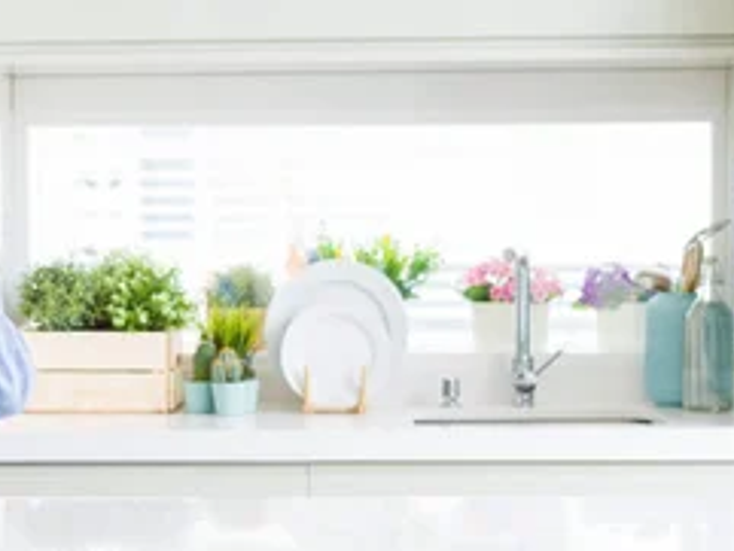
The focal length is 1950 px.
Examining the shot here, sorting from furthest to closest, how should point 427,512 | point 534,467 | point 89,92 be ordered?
1. point 89,92
2. point 534,467
3. point 427,512

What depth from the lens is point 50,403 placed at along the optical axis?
3343 millimetres

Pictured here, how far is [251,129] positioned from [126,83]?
263 mm

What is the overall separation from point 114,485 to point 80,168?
90 centimetres

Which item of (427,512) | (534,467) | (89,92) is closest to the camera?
(427,512)

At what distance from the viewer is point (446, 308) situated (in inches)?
152

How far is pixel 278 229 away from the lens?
3.85 metres

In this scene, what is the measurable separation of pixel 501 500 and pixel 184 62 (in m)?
1.69

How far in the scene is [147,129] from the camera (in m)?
3.81

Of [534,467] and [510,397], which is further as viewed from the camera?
[510,397]

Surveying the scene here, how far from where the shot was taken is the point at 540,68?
12.4 feet

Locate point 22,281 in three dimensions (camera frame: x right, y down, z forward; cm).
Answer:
(-63, 1, 353)

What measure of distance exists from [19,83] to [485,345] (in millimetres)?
1034

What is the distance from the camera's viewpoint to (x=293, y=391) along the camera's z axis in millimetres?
3583

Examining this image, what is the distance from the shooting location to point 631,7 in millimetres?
3408

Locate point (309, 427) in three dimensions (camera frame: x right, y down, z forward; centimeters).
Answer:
(-9, 25, 319)

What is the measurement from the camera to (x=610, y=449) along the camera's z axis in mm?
3158

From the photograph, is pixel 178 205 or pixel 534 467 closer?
pixel 534 467

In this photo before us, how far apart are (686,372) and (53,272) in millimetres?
1156

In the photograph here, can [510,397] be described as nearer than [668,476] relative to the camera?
No

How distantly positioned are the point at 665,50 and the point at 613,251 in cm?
57

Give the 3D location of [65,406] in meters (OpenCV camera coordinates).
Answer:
(-0.52, 0.23, 3.35)

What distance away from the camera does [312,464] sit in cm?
315
